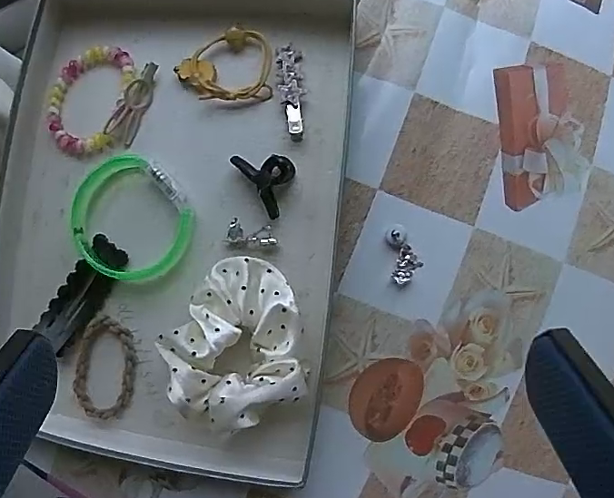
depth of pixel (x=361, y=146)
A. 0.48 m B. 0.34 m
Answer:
B
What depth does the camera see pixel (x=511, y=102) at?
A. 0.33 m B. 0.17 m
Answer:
A
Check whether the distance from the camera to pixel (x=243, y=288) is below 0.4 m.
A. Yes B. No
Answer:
A
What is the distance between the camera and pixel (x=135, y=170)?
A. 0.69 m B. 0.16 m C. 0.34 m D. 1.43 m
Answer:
C
